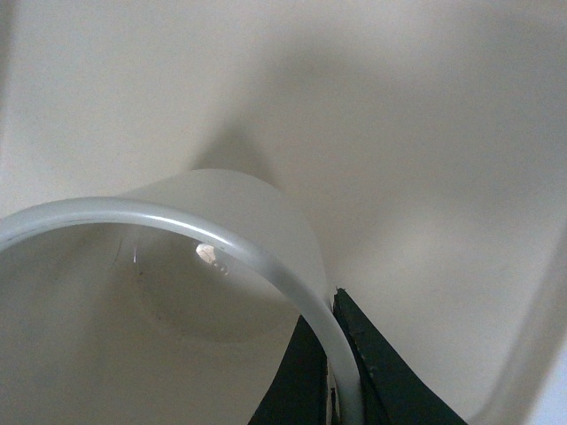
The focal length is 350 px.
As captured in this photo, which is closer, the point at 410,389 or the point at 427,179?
the point at 410,389

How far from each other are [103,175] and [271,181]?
86mm

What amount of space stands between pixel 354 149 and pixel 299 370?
0.12 metres

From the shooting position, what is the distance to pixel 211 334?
0.513 feet

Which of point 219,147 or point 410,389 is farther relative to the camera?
point 219,147

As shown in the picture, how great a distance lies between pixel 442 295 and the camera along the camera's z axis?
173 millimetres

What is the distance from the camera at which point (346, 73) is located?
16.3 cm

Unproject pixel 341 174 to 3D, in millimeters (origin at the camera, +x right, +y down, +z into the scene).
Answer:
(28, -20, 169)

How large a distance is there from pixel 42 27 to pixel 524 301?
271 millimetres

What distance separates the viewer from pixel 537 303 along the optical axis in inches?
6.60

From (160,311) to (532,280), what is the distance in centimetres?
17.5

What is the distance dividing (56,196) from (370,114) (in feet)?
0.53

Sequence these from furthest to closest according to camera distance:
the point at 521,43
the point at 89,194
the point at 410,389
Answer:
the point at 89,194 > the point at 521,43 > the point at 410,389

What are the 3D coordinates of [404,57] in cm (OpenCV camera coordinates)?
(5.5, -7.2, 16.0)

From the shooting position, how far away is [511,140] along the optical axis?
16.1 cm

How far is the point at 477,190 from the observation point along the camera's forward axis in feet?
0.54

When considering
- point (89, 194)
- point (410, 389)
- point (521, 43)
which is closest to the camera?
point (410, 389)

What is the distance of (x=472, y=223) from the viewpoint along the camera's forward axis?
0.17 metres

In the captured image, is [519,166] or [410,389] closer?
[410,389]

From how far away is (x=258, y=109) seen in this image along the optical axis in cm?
16.8

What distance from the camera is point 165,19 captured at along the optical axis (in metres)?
0.17

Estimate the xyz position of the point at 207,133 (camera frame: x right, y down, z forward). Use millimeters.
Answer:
(-37, -41, 171)

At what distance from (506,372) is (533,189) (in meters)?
0.09
